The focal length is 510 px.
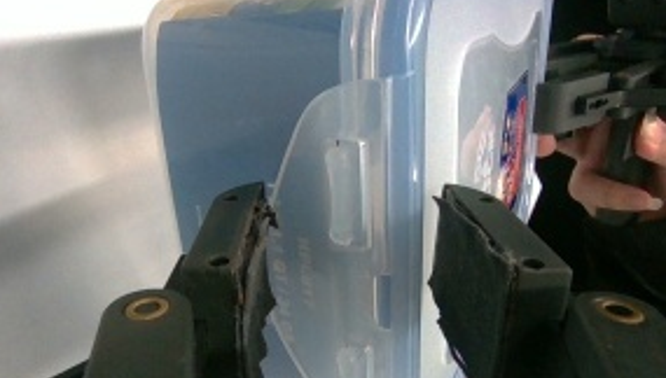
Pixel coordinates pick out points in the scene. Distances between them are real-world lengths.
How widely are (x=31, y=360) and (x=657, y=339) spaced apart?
12.6 centimetres

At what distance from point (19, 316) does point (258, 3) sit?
3.66 inches

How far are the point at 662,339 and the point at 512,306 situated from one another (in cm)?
1.8

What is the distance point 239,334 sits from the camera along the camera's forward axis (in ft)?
0.25

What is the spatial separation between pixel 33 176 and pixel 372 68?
0.10 meters

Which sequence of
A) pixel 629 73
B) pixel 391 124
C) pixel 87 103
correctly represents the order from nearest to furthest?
pixel 391 124 < pixel 87 103 < pixel 629 73

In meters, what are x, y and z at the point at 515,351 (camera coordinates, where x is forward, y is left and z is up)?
(0.076, -0.027, -0.024)

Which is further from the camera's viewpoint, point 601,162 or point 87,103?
point 601,162

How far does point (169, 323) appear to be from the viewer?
2.57 inches

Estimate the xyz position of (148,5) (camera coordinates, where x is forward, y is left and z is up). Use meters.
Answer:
(0.192, 0.070, 0.070)

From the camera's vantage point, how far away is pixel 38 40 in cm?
15.1

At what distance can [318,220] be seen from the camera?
10.5cm

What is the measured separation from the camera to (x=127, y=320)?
2.56 inches

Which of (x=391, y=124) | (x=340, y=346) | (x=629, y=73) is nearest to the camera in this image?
(x=391, y=124)

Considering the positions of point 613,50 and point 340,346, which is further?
point 613,50

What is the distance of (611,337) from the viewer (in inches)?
2.55

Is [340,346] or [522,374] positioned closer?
[522,374]

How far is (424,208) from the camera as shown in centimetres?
10.5

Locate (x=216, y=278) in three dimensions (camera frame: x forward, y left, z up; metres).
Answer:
(0.075, 0.018, -0.013)

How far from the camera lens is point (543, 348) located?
0.250ft

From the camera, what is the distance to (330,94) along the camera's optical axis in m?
0.10

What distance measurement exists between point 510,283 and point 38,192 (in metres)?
0.12

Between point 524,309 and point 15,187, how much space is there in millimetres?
125
